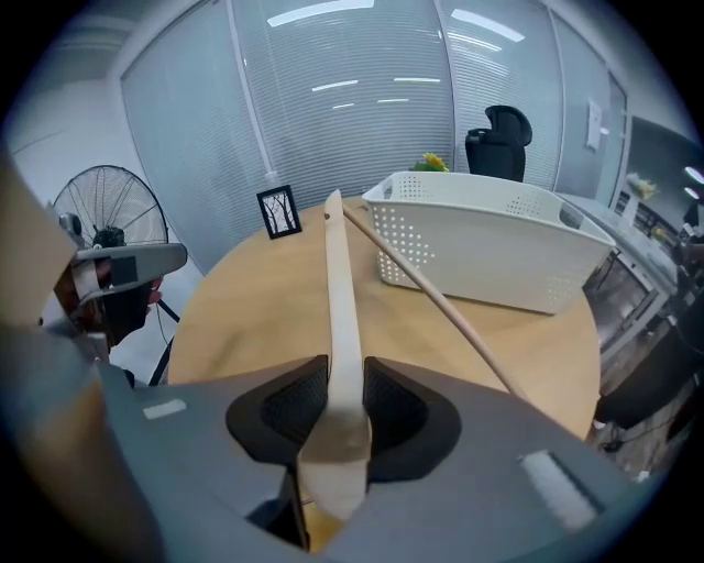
<question>How far is the spot at pixel (230, 363) from where the picture was taken? In centimeters, please.</question>
<answer>~20.3cm.</answer>
<question>Where in the image can you see the container?</question>
<answer>(495, 258)</answer>
